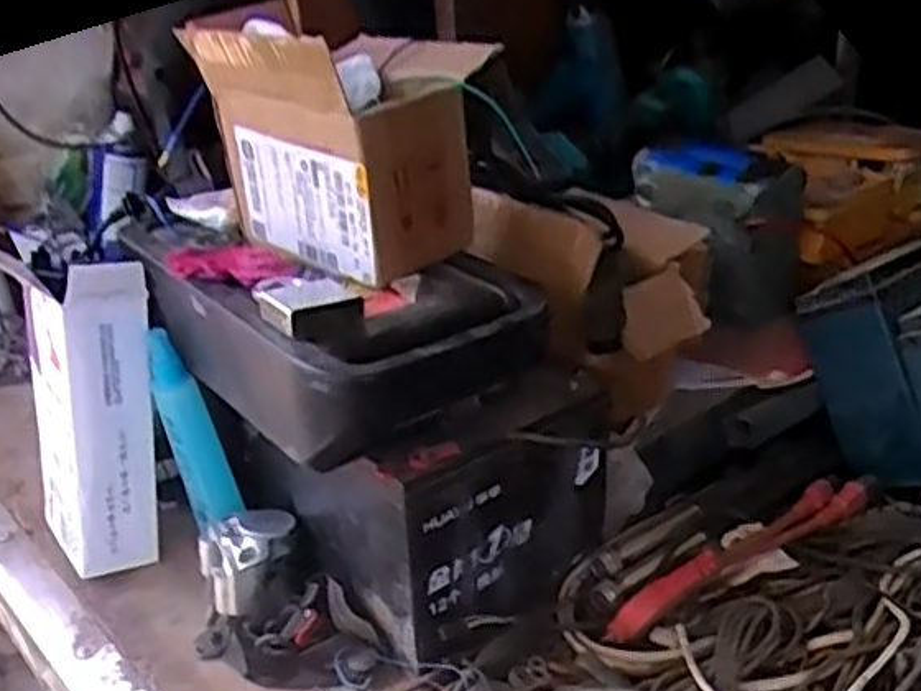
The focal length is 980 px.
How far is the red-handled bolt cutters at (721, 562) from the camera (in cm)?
71.2
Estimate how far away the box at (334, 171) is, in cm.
61.0
